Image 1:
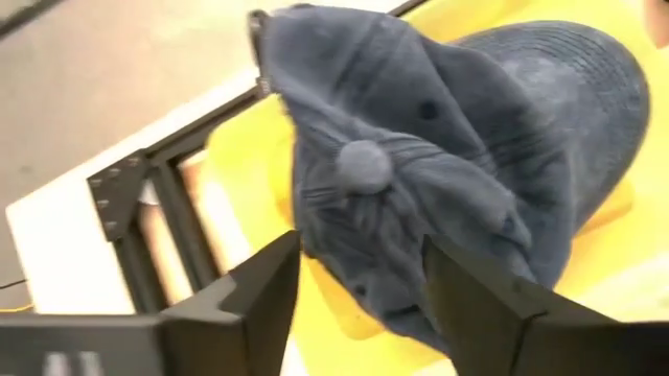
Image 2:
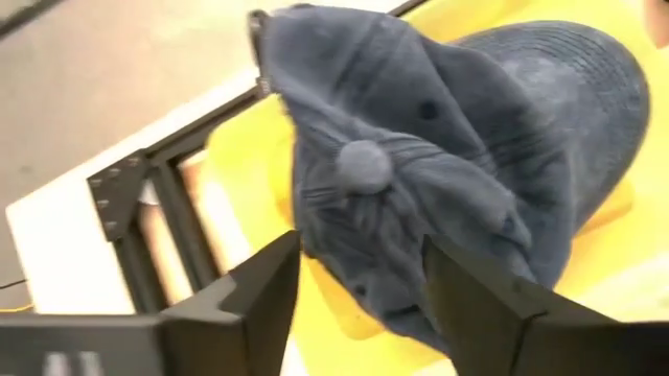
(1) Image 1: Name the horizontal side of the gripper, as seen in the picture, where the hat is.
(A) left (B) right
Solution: B
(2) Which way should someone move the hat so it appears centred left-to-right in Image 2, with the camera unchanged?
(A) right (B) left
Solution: B
